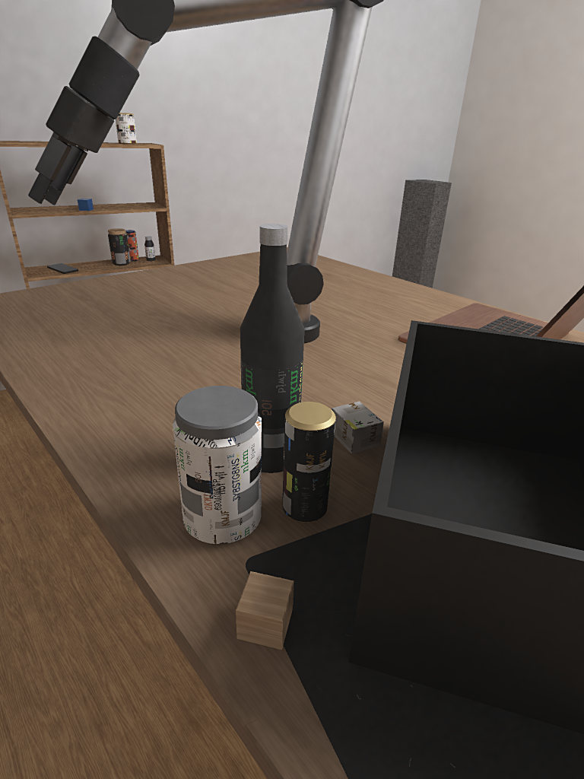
Question: Does the block at (265, 610) appear deeper in the image than the bottle at (272, 346)? (Y/N)
Answer: N.

Question: How far off is the box at (357, 427) from whoever took this picture in m? Round it. Just the number.
Answer: 0.63

Question: How far is the jar at (219, 462) from me, looking through this camera in m? Round it. Just the number.
Answer: 0.44

Question: What's the depth to the spot at (505, 351) in m? Round it. Just the number.
Answer: 0.61

Question: Is the spot at (214, 236) further away from the camera than the spot at (398, 357)? (Y/N)
Answer: Y.

Question: Give the 3D distance separating the box at (357, 427) and the jar at (219, 462). Answer in m. Round it. Just the number.
Answer: 0.25

